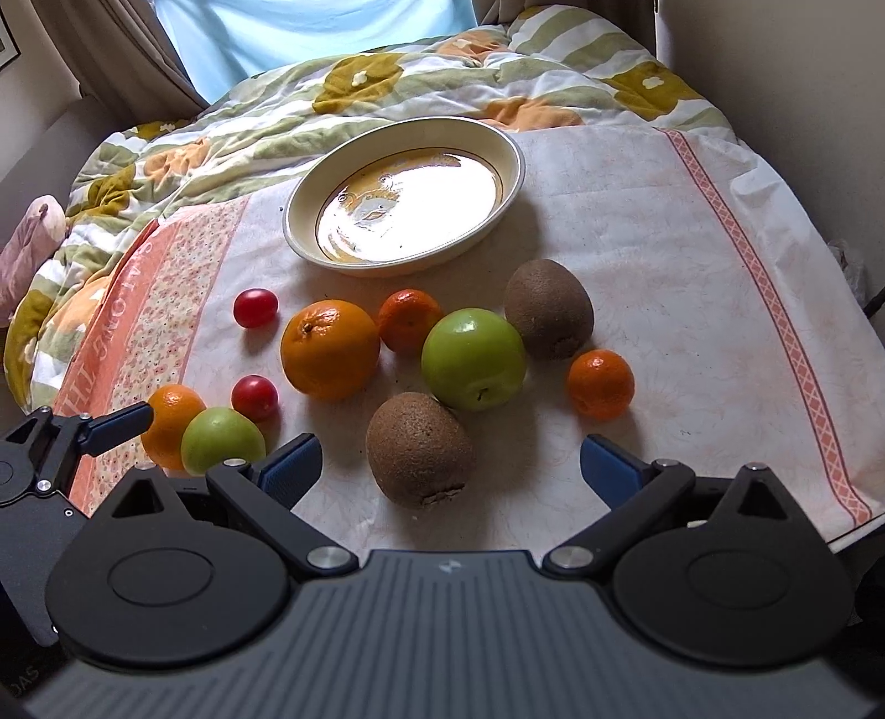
If a spotlight sweeping sideways lit the brown kiwi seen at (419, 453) first and then the red tomato seen at (256, 305), which way was it moving, left or right?
Left.
Which side of the red tomato seen at (256, 305) needs a block so the brown kiwi can't slide sideways into it, right or left, from the camera's view?
Right.
If the red tomato seen at (256, 305) and the brown kiwi were lined up directly in front of the lens without changing how far each is from it, which would stay fully visible, the brown kiwi or the red tomato seen at (256, 305)?
The brown kiwi.
Suppose a radar at the camera lens pinged once. Would the echo off the brown kiwi arrive after the echo off the red tomato seen at (256, 305)?
No.
